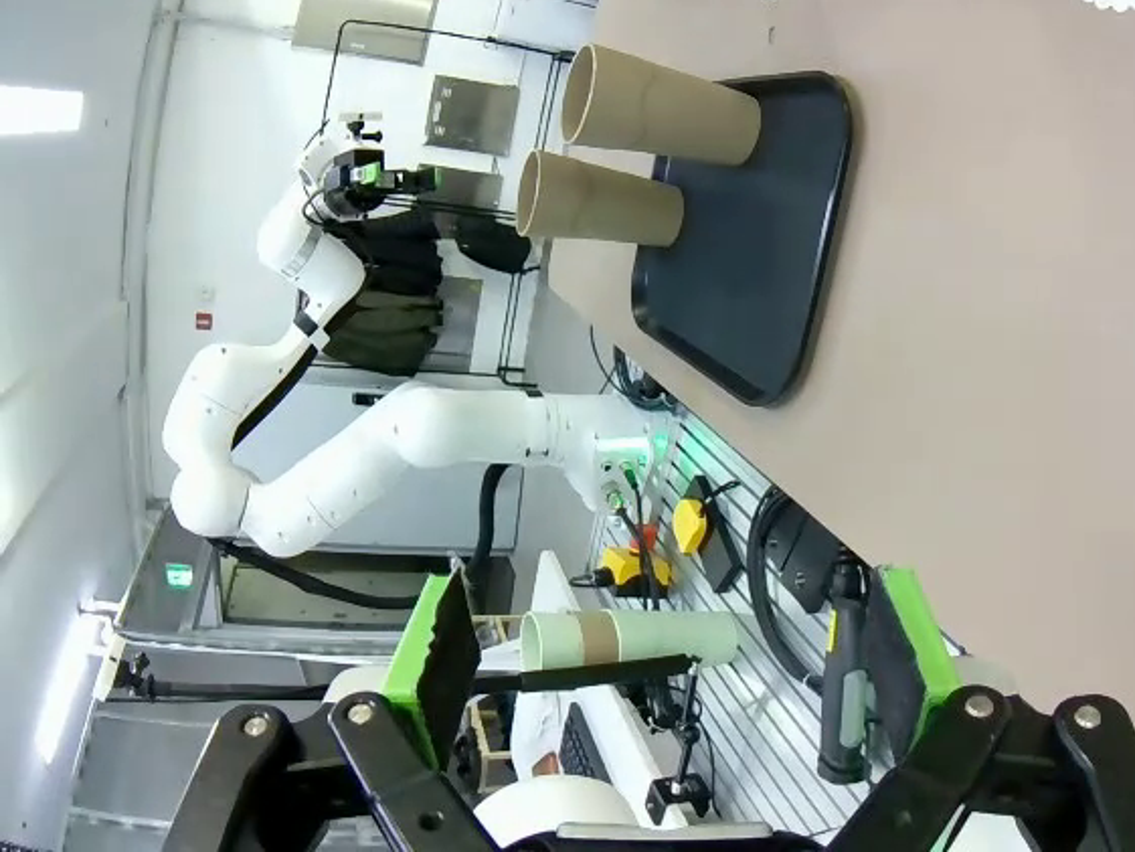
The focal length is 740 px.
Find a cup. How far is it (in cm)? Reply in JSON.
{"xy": [628, 102], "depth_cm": 54.4}
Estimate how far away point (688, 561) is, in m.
0.98
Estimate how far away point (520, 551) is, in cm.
452.8
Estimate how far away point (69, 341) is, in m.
2.78
